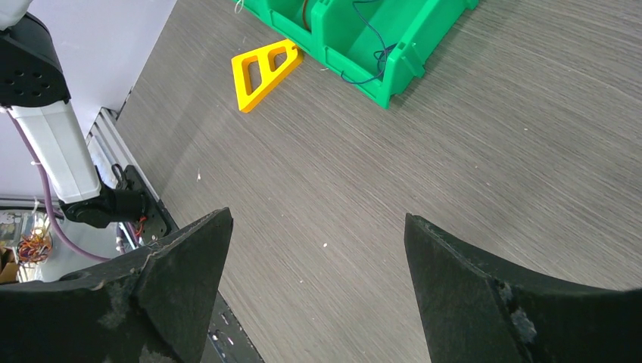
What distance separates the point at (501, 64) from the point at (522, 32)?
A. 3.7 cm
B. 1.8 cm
A
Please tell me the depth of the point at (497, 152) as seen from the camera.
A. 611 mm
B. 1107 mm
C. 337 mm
C
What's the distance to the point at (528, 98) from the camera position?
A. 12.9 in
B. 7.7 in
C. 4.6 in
A
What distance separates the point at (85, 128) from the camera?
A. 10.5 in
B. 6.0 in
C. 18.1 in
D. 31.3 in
D
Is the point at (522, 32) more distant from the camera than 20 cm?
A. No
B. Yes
B
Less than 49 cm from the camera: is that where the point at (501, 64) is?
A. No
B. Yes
B
